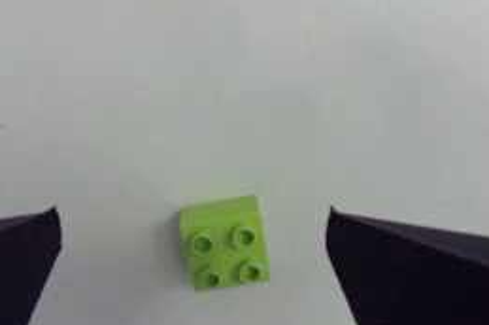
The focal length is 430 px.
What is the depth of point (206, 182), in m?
0.17
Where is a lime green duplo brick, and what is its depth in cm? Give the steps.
Position in the image: (219, 225)
Endpoints: (184, 250), (262, 238)
Size in pixels = √((262 − 184)² + (250 − 238)²) = 79 px
True size ≈ 3.0 cm
Distance = focal length × true size / size in pixels = 430 × 3.0 / 79 = 16.3 cm
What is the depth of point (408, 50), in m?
0.16
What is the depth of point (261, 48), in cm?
16.3
